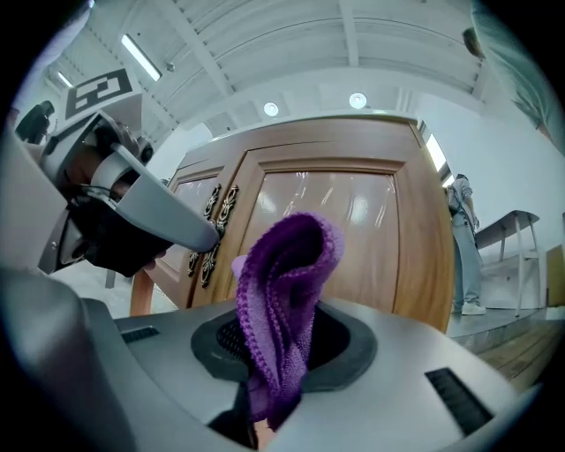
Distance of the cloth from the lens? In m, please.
0.056 metres

